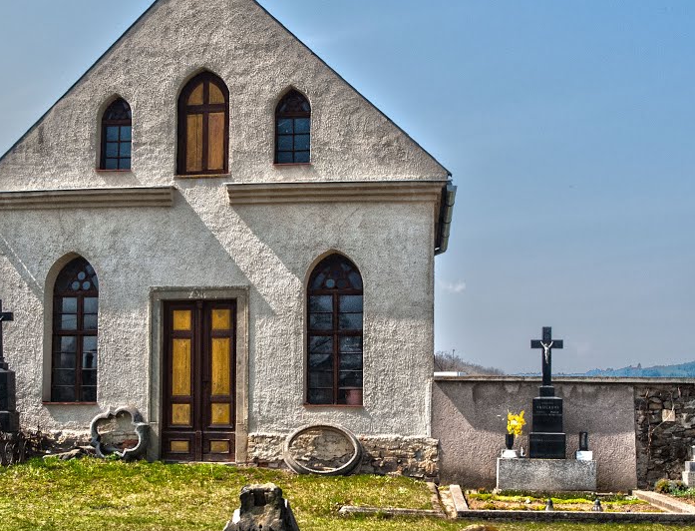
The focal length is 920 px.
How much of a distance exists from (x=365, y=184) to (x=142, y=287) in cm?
437

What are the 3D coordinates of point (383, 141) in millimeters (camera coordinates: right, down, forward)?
(623, -2165, 16020)

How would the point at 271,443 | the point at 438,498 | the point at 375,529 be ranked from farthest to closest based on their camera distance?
1. the point at 271,443
2. the point at 438,498
3. the point at 375,529

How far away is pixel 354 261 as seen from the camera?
15.8 meters

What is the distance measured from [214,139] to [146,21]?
2655 mm

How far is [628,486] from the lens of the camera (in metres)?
14.9

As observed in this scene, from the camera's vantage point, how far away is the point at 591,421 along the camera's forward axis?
15.0 meters

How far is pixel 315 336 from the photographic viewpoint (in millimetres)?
15884

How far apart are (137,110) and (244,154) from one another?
225 cm

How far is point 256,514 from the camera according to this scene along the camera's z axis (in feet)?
27.5

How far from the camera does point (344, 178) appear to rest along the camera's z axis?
16.0 metres

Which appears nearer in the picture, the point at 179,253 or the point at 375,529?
the point at 375,529

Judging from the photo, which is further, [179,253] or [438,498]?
[179,253]

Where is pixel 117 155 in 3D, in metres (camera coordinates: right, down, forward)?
(-4.28, -2.05, 16.95)

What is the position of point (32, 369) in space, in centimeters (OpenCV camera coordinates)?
(-569, 188, 1640)

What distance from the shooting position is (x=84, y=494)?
12.7m

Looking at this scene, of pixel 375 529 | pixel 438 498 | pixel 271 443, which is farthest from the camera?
pixel 271 443

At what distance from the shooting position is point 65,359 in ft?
54.4

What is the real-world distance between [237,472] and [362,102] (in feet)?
22.0

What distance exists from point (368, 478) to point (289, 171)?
5.47 m

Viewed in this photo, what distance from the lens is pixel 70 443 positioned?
1606 centimetres

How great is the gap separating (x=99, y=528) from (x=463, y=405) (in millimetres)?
6936

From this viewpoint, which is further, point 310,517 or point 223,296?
point 223,296
